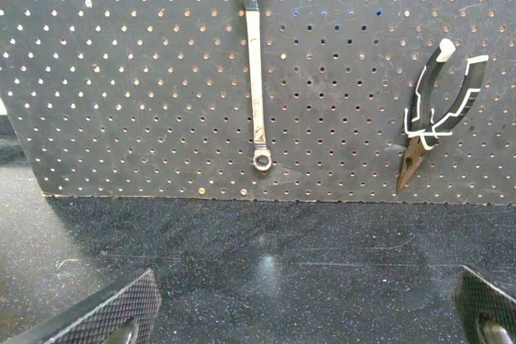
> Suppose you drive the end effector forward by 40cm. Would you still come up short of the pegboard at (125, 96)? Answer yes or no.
No
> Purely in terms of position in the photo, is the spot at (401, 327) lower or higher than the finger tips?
Lower.
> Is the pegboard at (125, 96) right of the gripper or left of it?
Left.
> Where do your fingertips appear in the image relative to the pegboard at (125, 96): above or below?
Below.
